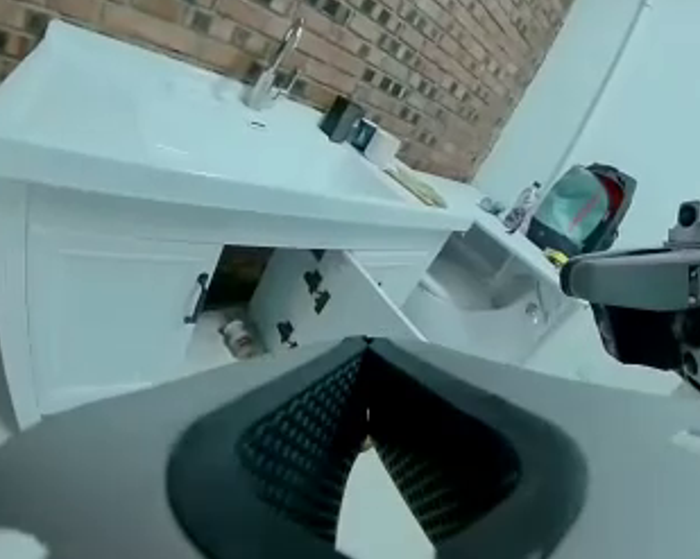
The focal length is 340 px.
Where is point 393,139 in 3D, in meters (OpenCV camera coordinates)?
(0.130, -0.420, 0.962)

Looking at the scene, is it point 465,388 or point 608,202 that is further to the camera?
point 608,202

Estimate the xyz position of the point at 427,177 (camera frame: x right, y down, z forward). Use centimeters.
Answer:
(33.3, -43.0, 139.7)

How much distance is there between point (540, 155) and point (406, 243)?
115.1cm

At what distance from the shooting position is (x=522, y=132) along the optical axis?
5.011 feet

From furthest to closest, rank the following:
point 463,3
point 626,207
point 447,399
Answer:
point 626,207 > point 463,3 > point 447,399

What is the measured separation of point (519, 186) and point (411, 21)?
3.479 ft

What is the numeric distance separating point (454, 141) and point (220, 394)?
1.588m

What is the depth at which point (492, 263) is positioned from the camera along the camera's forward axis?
1455 millimetres

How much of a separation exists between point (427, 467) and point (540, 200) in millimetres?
1393

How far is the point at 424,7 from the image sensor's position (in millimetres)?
849

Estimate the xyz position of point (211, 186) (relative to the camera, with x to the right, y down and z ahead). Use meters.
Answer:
(-0.178, -0.112, 0.410)

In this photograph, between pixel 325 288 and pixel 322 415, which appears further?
pixel 325 288

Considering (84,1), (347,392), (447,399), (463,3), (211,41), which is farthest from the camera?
(463,3)

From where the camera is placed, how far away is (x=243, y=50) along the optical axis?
0.699 metres

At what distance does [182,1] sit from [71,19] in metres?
0.243

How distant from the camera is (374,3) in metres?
0.762

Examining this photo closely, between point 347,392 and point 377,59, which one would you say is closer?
point 347,392

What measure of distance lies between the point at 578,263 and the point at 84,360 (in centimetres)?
73.4

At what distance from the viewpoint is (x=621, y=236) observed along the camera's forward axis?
129.5cm

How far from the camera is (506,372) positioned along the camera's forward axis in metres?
0.088

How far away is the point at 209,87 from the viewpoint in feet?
2.284

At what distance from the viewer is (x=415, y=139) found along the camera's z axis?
50.41 inches
